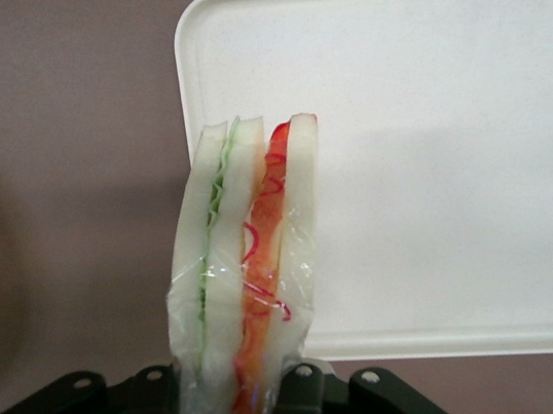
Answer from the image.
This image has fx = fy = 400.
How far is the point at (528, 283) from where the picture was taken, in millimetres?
around 294 millimetres
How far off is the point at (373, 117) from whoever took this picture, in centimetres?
around 27.8 centimetres
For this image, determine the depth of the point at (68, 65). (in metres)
around 0.294 metres
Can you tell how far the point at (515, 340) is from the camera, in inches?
around 12.1 inches
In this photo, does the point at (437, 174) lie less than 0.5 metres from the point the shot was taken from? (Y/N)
Y
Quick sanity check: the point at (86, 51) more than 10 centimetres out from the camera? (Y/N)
Y
